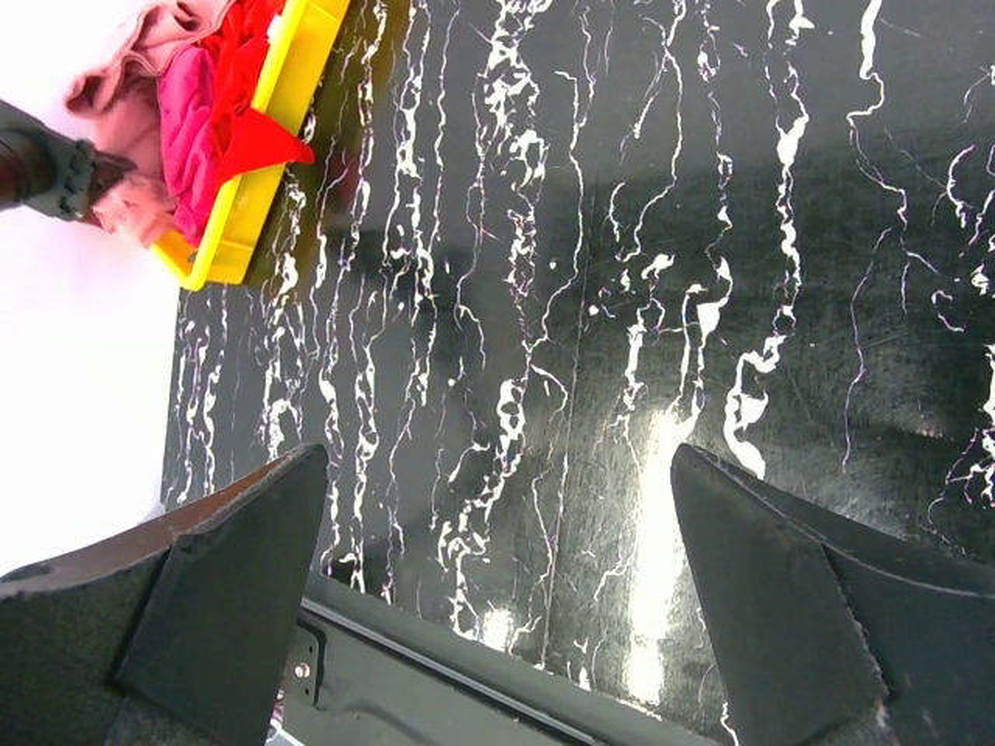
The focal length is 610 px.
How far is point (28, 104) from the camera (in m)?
0.675
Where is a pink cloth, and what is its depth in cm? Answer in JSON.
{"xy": [192, 159], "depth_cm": 59.4}
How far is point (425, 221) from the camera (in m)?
0.521
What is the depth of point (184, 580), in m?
0.084
